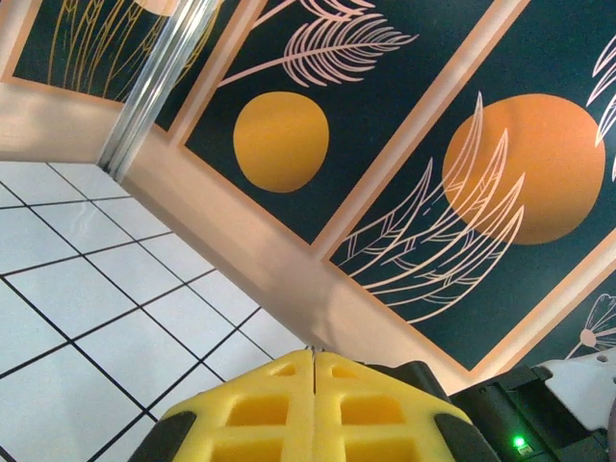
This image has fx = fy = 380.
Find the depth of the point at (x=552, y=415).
226 mm

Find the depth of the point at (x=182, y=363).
429 mm

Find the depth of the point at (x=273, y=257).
711 mm

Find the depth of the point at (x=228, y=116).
691 mm

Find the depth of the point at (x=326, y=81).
637 mm

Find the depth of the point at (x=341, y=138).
646 mm

